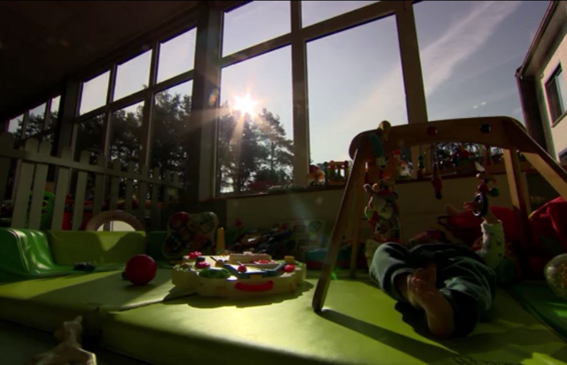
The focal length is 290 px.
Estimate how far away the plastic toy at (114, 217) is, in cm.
184.9
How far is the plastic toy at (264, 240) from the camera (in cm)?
155.7
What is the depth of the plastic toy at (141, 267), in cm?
91.6
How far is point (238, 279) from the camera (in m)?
0.797
